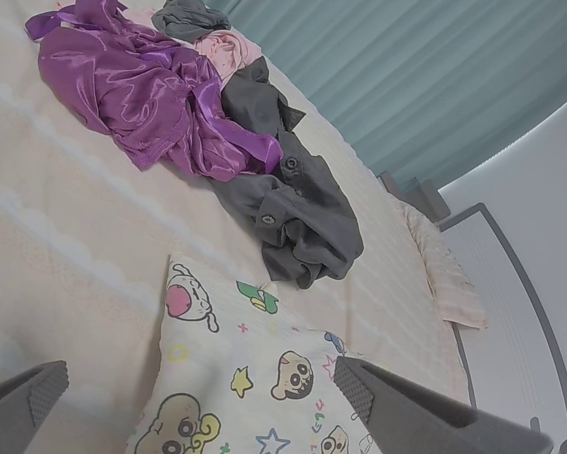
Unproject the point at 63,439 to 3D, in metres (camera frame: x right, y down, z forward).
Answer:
(-0.102, 0.111, 0.089)

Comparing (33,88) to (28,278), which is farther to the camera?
(33,88)

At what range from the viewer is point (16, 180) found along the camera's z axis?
0.415ft

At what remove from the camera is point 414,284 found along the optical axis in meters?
0.955

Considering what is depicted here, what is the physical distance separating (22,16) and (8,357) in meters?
0.370

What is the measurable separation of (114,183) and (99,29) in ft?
0.568

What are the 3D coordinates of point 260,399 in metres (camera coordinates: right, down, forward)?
(-0.010, 0.111, 0.164)

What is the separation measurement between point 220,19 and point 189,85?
181 mm

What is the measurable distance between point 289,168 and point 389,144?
63.33 inches

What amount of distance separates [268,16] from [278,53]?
192 millimetres

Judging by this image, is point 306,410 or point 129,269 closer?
point 129,269

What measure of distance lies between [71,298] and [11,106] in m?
0.168

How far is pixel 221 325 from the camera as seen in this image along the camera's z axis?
0.171 m

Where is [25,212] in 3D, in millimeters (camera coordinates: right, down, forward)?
(-158, -10, 124)

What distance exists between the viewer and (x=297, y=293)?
13.31 inches

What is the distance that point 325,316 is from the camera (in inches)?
14.40

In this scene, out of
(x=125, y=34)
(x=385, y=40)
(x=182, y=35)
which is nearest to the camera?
(x=125, y=34)

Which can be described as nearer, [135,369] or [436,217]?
[135,369]

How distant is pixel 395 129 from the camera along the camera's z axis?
5.399 feet

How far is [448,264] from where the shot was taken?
1373mm

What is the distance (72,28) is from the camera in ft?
0.578

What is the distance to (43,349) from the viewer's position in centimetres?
10.3

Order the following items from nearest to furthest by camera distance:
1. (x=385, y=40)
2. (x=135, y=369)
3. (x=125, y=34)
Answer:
(x=135, y=369) < (x=125, y=34) < (x=385, y=40)
